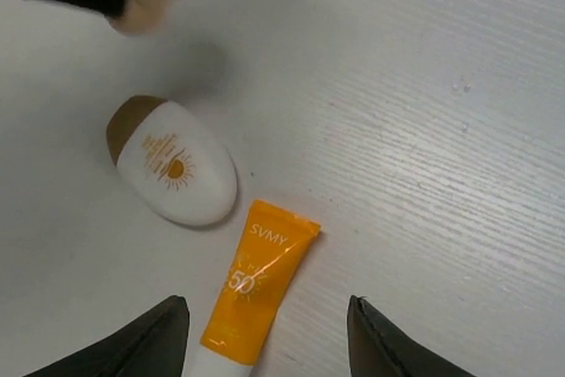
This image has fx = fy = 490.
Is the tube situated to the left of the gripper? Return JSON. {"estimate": true}
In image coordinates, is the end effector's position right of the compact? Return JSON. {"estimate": true}
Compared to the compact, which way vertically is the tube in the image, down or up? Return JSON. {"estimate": "down"}
